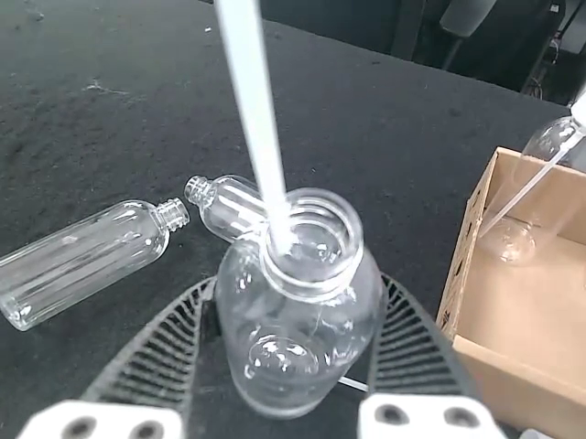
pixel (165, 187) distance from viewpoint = 29 cm
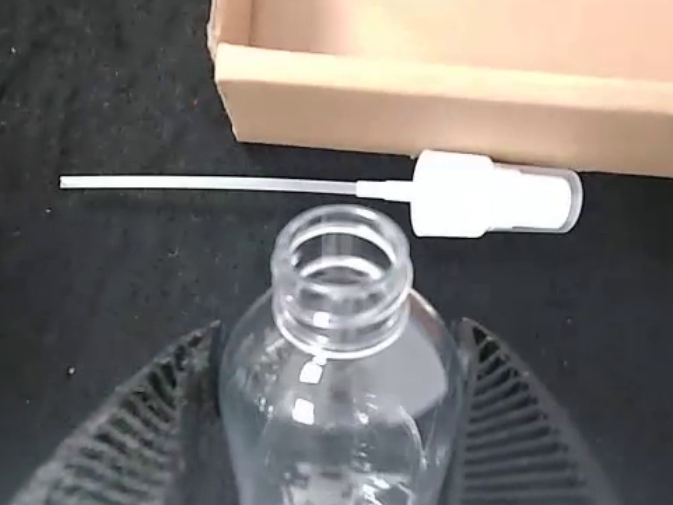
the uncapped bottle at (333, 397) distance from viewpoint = 11 cm
